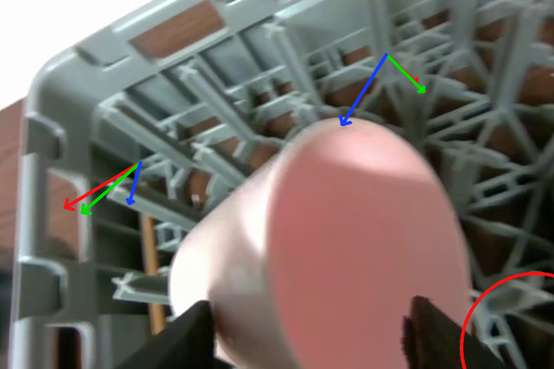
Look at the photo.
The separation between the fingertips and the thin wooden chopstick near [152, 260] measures 0.195 m.
